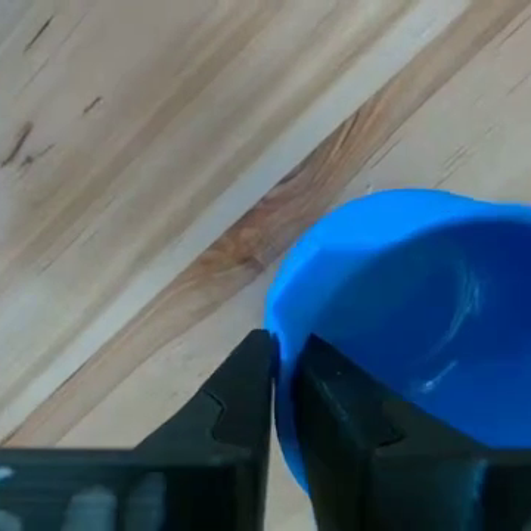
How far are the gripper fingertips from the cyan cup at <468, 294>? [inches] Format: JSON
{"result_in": 2.2}
